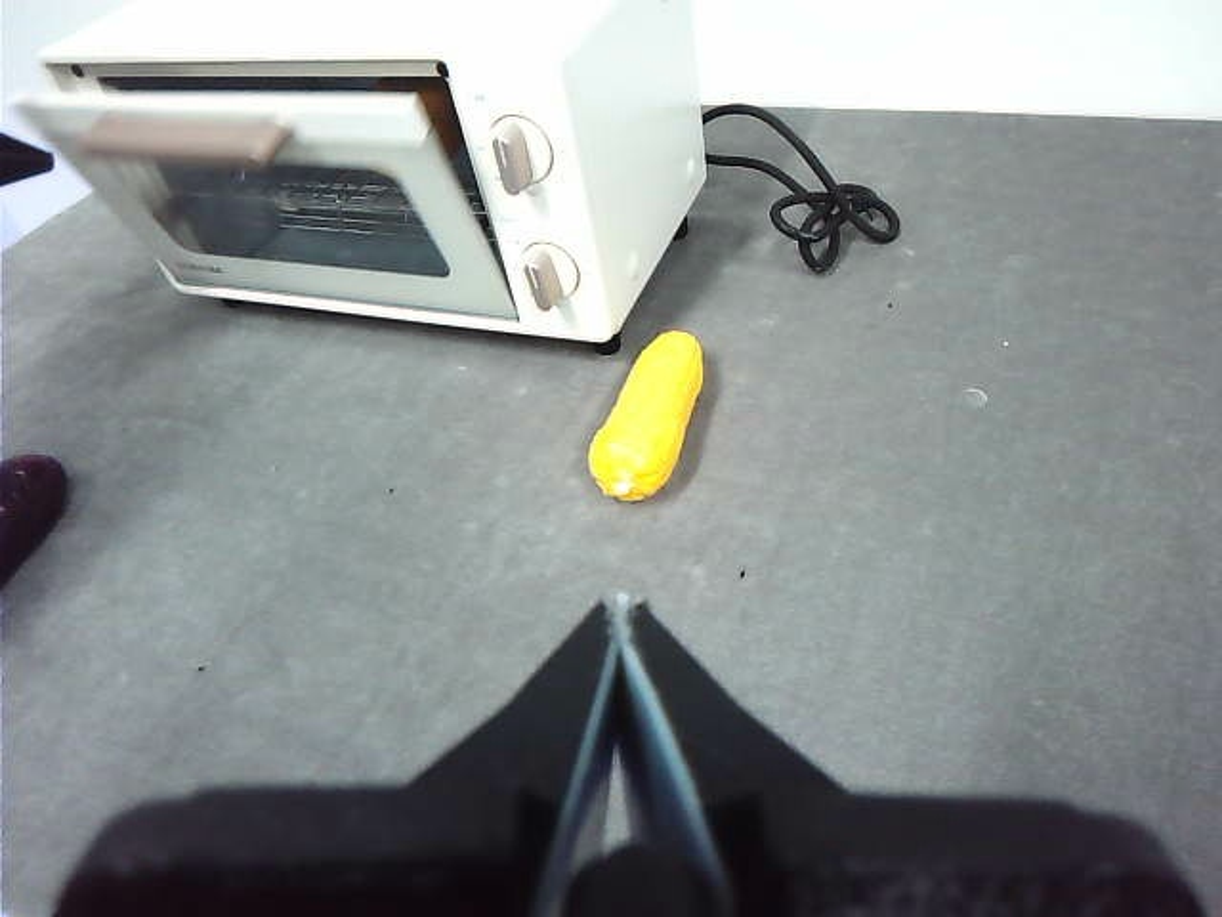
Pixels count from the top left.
To grasp the yellow corn cob, the gripper must open about 44 mm.
A string stretched from the table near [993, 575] to the yellow corn cob near [650, 413] would measure 188 mm.
From the look of it, the yellow corn cob is 466 mm from the camera.
